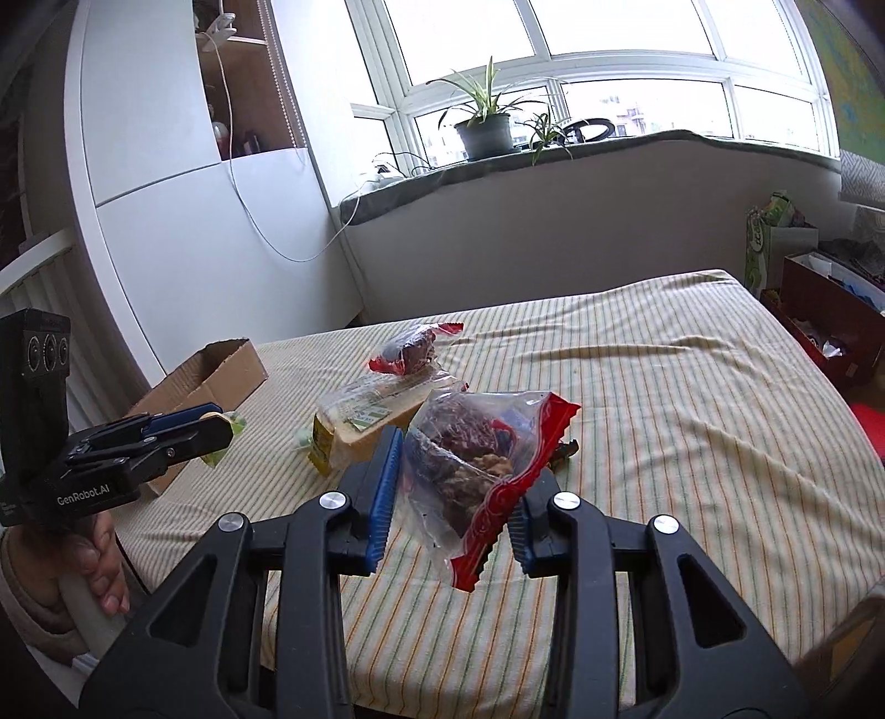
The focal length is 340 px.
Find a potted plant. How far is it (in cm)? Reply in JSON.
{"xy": [487, 136], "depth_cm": 73.1}
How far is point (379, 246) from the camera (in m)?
0.89
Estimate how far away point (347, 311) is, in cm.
94.7
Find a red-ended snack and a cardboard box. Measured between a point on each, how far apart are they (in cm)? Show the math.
Red-ended snack: at (410, 350), depth ≈ 26.9 cm
Cardboard box: at (222, 373), depth ≈ 37.7 cm
Gap in the image plane ≈ 26.4 cm
Depth gap = 37.7 - 26.9 = 10.8 cm
Straight-line distance = sqrt(gap in the image plane^2 + depth gap^2) = sqrt(26.4^2 + 10.8^2) = 28.5 cm
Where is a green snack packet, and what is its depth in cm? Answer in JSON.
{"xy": [238, 423], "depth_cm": 16.4}
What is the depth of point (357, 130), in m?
1.00
